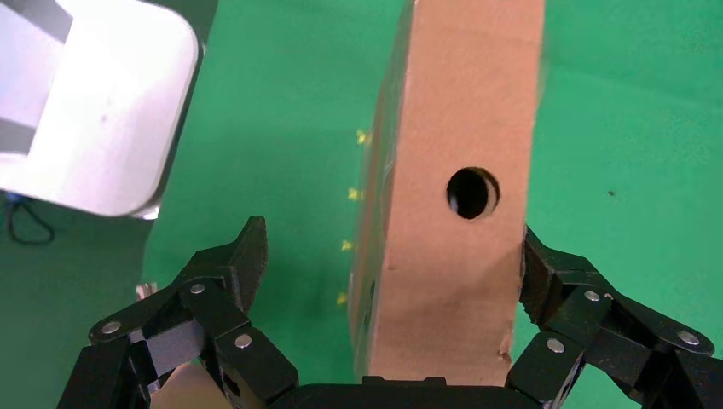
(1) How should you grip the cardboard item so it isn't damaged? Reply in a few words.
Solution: Squeeze gently by its sides.
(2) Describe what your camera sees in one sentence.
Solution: A black two-fingered gripper is positioned around a tall brown box with a round hole in it, standing on a green surface with a shiny silver object at the upper left.
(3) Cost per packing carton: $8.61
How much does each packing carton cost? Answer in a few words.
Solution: $8.61 each
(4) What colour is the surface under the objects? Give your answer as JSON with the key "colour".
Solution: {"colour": "green"}
(5) Let me check the distance from the cardboard box at pixel 461,282 to point 324,339. Give it in inches.
Solution: I get 10.7 inches.
